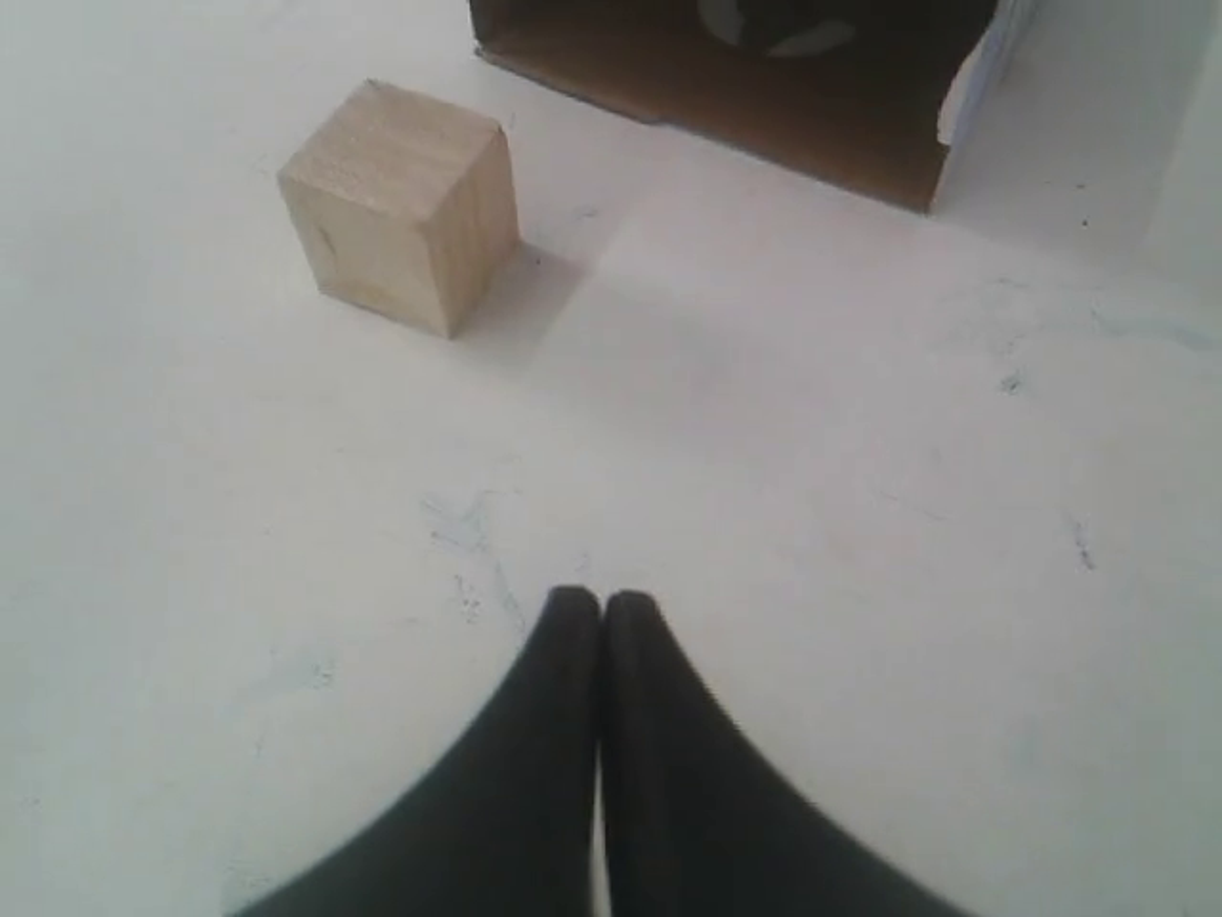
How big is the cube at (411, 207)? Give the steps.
Real span ≈ 9.6 cm
Edge pixels: (289, 161), (514, 246)
Span in the image = √((514 - 289)² + (246 - 161)²) = 241 px
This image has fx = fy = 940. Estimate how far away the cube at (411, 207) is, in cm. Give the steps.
Distance from the camera = focal length · real span / span in the image = 940 · 9.6 / 241 = 37.4 cm
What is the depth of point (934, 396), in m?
0.364
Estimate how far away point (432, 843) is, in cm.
6.7
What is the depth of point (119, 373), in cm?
39.4
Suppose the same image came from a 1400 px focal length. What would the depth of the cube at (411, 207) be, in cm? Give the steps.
Distance from the camera = focal length · real span / span in the image = 1400 · 9.6 / 241 = 55.8 cm
